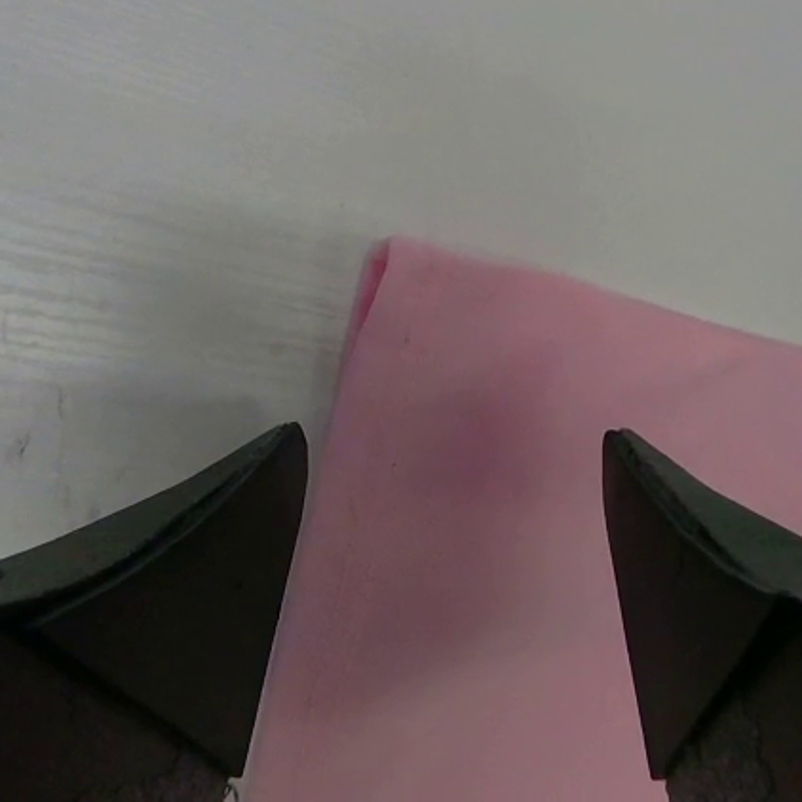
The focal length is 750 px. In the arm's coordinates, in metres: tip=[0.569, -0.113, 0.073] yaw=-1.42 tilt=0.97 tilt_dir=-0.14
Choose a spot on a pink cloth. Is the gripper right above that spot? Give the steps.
Pink cloth: at (453, 664)
Going straight down, the gripper lands at: (389, 422)
Error right in the picture ≈ 0.019 m
Error up in the picture ≈ -0.068 m
Picture right, in the arm's axes = (cos(yaw), sin(yaw)) = (cos(-1.42), sin(-1.42)) = (0.150, -0.989)
Picture up, in the arm's axes = (-sin(yaw), cos(yaw)) = (0.989, 0.150)
Move = error right × picture right + error up × picture up = 0.019 × (0.150, -0.989) + (-0.068) × (0.989, 0.150) = (-0.064, -0.029) m
New position = tip + move = (0.569, -0.113) + (-0.064, -0.029) = (0.505, -0.142) m
Distance to move = √((-0.064)² + (-0.029)²) = 0.070 m
Lined up (within 0.02 m)? 0.070 ≥ 0.02, so no
